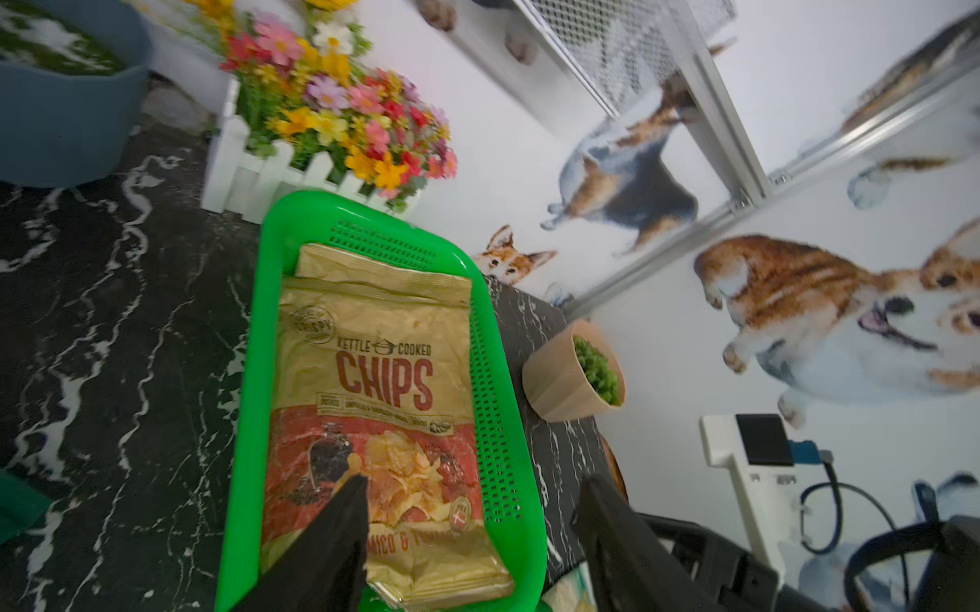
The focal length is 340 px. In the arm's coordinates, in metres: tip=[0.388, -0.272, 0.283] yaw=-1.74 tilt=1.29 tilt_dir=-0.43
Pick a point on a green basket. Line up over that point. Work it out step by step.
Green basket: at (248, 370)
Spot straight below the gripper: (267, 559)
Offset right in the picture ≈ -0.049 m
Offset up in the picture ≈ 0.096 m
Picture right, in the arm's axes = (cos(yaw), sin(yaw)) = (cos(-1.74), sin(-1.74)) = (-0.168, -0.986)
Picture up, in the arm's axes = (-sin(yaw), cos(yaw)) = (0.986, -0.168)
Move = offset right · picture right + offset up · picture up = -0.049 · (-0.168, -0.986) + 0.096 · (0.986, -0.168) = (0.103, 0.032) m
Target = tip + move = (0.388, -0.272) + (0.103, 0.032) = (0.491, -0.240) m
Distance to move = √(0.103² + 0.032²) = 0.108 m
Lined up before the move (within 0.02 m)? 0.108 ≥ 0.02, so no
